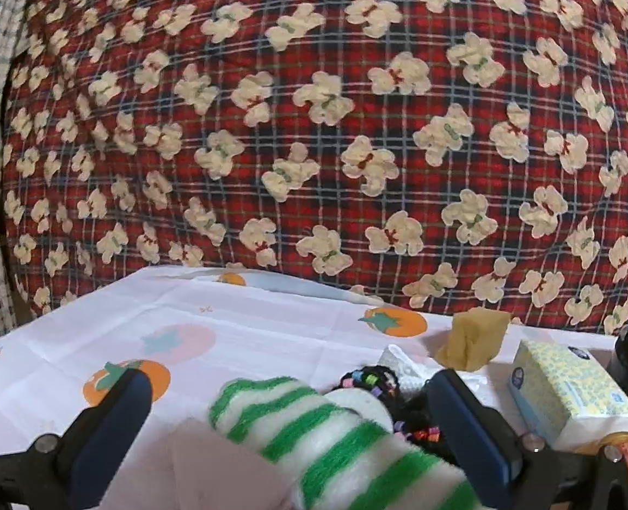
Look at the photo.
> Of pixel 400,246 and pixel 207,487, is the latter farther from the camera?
no
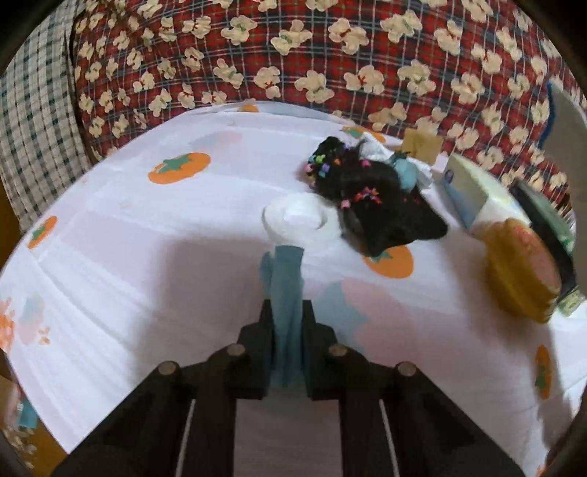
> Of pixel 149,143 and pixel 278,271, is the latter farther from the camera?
no
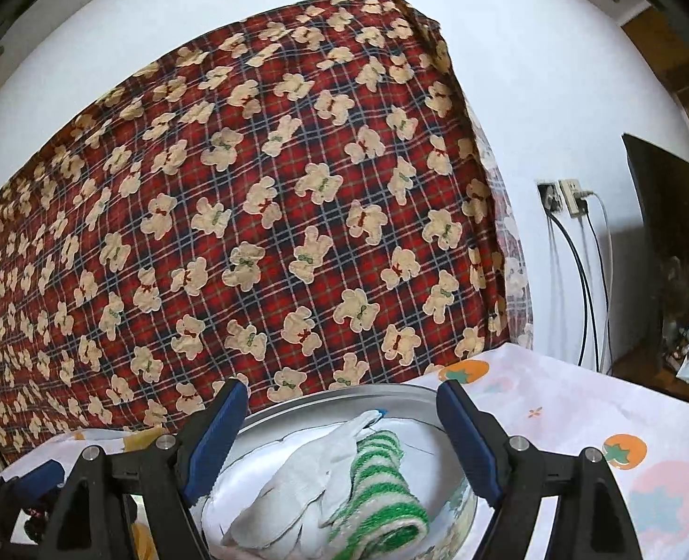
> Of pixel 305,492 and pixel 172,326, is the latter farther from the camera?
yes
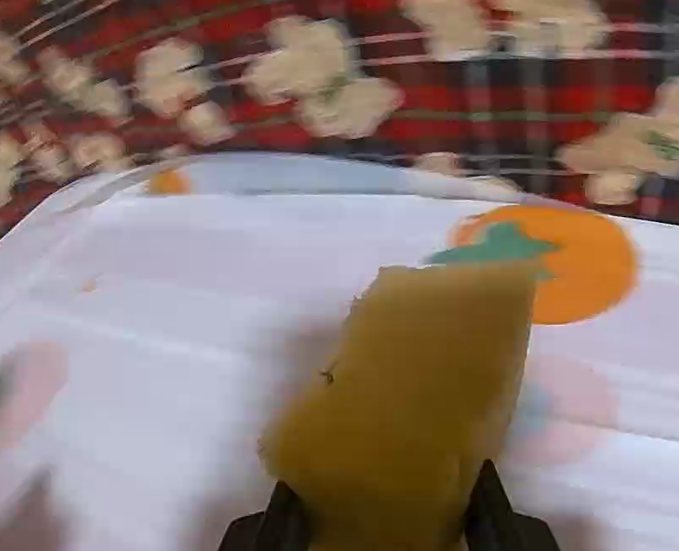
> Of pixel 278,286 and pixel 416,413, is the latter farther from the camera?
no
